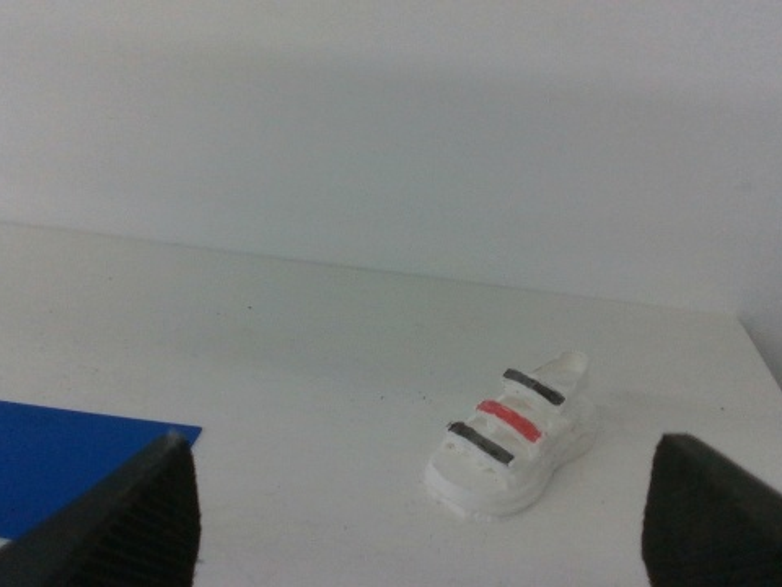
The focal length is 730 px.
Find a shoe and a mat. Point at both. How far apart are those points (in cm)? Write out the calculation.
Shoe: at (510, 441), depth ≈ 37.4 cm
Mat: at (10, 460), depth ≈ 39.2 cm
Offset across the image ≈ 26.2 cm
Depth offset = 39.2 − 37.4 = 1.8 cm
Distance = √(offset across the image² + depth offset²) = √(26.2² + 1.8²) = 26.3 cm
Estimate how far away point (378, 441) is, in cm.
43.3
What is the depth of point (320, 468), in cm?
40.5
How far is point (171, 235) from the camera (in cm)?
68.2
